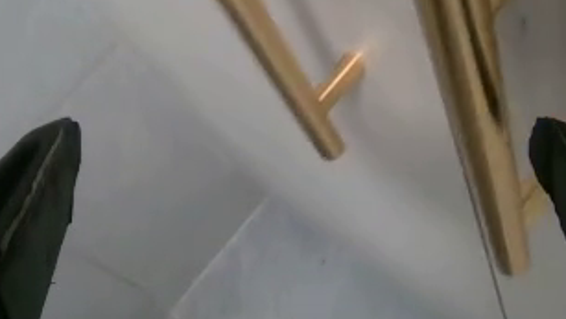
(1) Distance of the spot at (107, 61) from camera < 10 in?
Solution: no
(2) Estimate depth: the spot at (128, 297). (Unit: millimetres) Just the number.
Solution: 824
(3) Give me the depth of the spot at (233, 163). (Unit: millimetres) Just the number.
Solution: 830
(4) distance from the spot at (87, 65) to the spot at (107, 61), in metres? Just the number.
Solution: 0.022
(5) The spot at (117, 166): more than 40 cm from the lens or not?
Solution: yes
